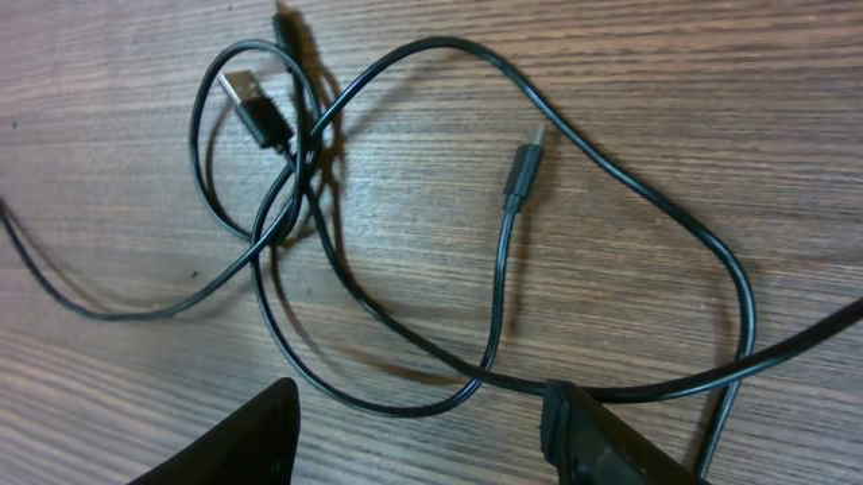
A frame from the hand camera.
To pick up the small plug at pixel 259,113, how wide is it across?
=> 13 mm.
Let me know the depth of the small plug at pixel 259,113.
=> 161 mm.
